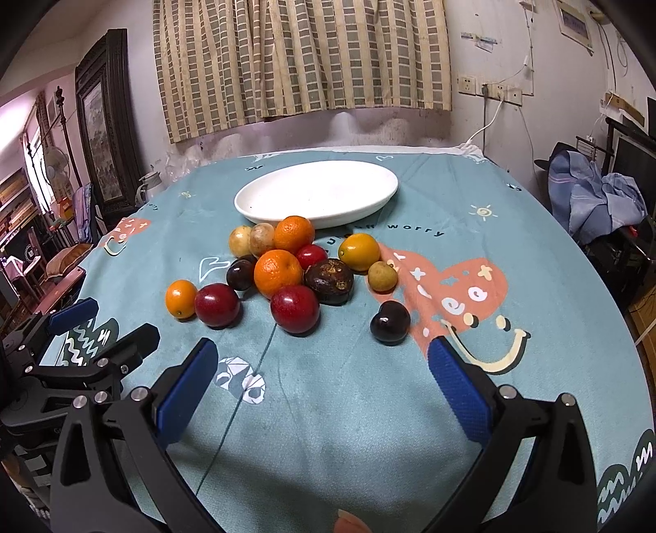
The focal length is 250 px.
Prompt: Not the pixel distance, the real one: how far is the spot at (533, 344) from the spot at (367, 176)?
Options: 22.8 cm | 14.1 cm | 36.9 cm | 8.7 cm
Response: 36.9 cm

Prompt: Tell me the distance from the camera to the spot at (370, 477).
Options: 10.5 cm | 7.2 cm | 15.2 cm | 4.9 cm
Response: 10.5 cm

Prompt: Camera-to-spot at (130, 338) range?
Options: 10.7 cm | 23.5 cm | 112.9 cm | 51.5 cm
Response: 10.7 cm

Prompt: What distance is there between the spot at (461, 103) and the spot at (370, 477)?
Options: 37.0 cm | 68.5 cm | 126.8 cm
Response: 126.8 cm

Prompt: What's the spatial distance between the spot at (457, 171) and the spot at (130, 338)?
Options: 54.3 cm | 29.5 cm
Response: 54.3 cm

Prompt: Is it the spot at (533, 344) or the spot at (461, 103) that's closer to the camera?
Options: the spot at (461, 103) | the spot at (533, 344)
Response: the spot at (533, 344)

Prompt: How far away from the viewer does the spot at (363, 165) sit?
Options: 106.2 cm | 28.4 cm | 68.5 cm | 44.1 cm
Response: 44.1 cm

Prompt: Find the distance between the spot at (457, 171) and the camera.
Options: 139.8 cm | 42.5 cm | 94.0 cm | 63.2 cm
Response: 42.5 cm

